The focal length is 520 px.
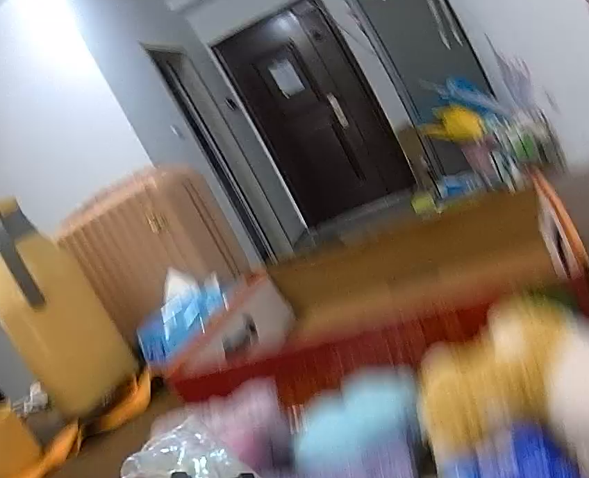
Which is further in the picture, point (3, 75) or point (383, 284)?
point (3, 75)

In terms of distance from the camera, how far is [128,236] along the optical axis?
0.723m

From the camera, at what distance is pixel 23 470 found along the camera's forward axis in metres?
0.504

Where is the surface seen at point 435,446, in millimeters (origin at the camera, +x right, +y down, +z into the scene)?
(75, 101, 241)

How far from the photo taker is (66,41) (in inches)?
111.46

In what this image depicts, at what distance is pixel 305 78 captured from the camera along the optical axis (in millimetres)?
4823

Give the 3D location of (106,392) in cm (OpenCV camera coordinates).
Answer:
(-24.8, 19.9, 63.0)

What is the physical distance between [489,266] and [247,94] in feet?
15.549

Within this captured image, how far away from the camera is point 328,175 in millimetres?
5030

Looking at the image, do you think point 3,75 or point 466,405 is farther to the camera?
point 3,75

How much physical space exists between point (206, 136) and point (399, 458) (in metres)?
3.981

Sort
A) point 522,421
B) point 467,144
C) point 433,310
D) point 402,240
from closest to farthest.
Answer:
point 522,421, point 433,310, point 402,240, point 467,144

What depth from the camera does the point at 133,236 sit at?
72.1 cm

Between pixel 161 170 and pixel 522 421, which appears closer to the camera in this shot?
pixel 522 421

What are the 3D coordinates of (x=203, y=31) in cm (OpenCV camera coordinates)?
(-80.7, -210.9, 482.3)

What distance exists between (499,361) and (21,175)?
11.452 ft

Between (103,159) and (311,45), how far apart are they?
2571 mm

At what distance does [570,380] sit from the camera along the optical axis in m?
0.217

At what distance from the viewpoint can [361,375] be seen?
0.346 m

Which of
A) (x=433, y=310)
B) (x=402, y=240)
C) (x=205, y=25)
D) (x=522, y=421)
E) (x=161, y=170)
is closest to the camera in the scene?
(x=522, y=421)

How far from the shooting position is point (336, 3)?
14.872 ft

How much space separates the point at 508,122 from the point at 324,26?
3.067 meters

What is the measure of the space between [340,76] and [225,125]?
123.2cm
